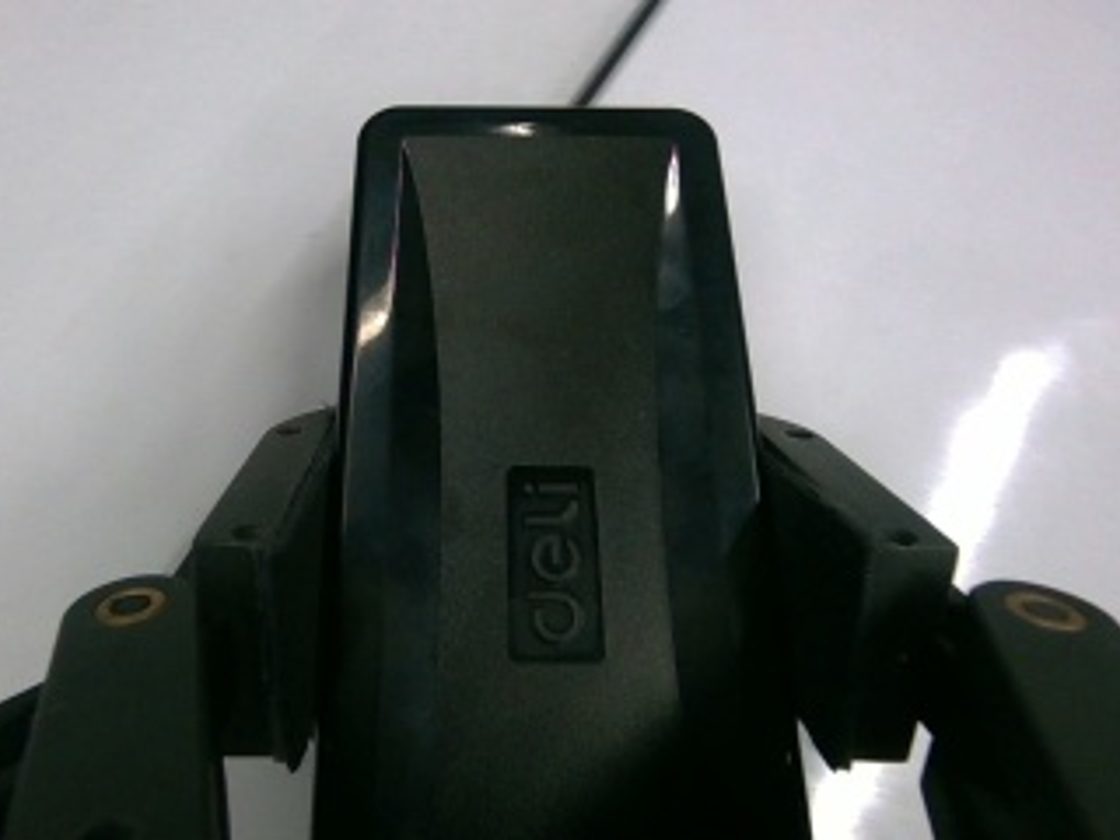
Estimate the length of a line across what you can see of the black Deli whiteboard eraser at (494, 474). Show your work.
Real size ≈ 4.4 cm
Endpoints: (341, 474), (757, 474)
Apparent size = 757 - 341 = 416 px
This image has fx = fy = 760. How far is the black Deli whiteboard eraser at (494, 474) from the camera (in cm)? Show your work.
Depth = focal length * real size / apparent size = 760 * 4.4 / 416 = 8.0 cm
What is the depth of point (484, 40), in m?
0.15
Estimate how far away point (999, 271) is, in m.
0.13
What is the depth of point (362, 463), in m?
0.08
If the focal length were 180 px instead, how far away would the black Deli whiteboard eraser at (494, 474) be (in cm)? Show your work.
Depth = focal length * real size / apparent size = 180 * 4.4 / 416 = 1.9 cm
